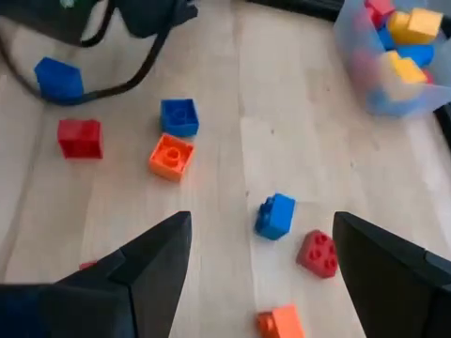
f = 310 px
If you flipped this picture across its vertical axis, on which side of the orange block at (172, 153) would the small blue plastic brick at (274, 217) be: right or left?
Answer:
left
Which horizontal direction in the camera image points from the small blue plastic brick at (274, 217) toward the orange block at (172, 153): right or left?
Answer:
left
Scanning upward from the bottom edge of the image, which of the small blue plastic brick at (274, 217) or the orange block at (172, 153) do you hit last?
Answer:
the orange block
